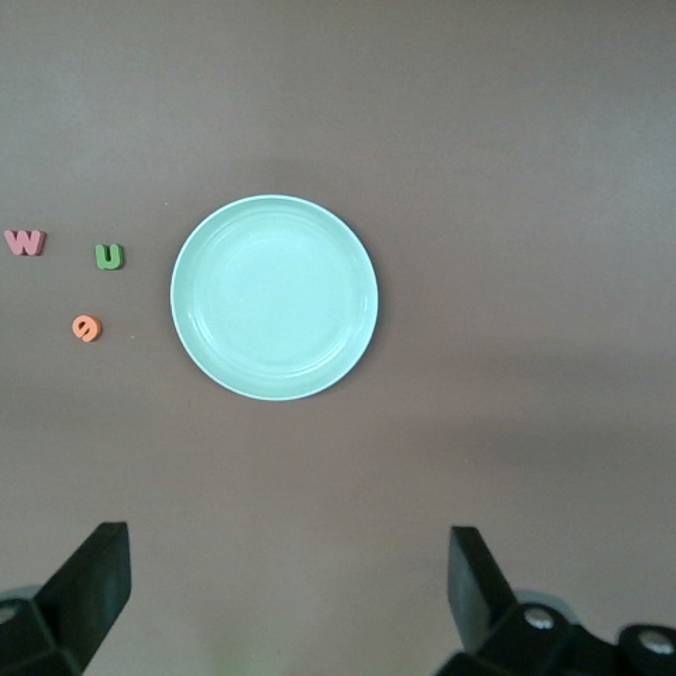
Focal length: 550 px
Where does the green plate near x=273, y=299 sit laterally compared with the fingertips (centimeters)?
4.1 centimeters to the left

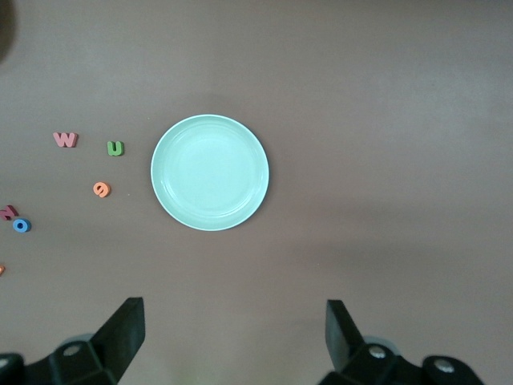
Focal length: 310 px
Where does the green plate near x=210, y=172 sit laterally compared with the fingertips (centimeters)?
7.0 centimeters to the left

